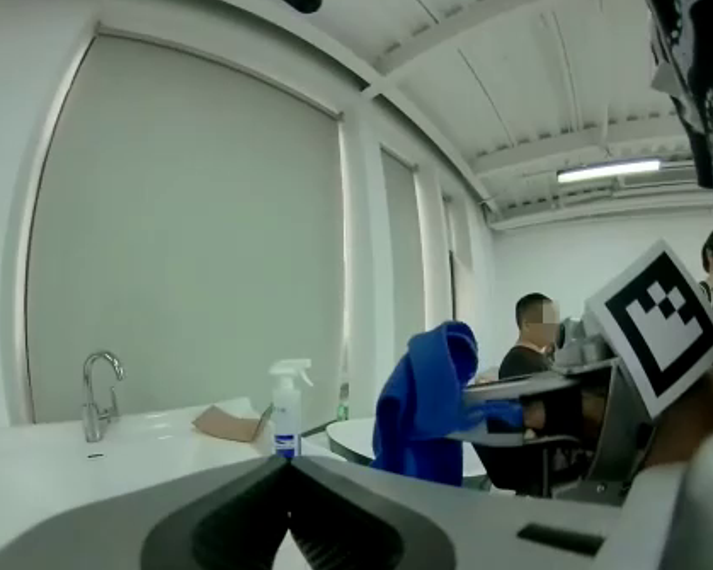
<question>Tell me which of the faucet near (92, 424) and point (312, 317) is more distant from the lens.</question>
<answer>point (312, 317)</answer>
<question>From the camera, how far is point (188, 380) in inches? Just the number.</question>
<answer>32.9</answer>
<question>Tell me how far into the scene point (501, 252) sits, measured from the camera. (Unit: inches) Just the number.</question>
<answer>168.3</answer>
<question>How far off is point (276, 336) from whoever took this picture in inches? Just the number.</question>
<answer>48.0</answer>
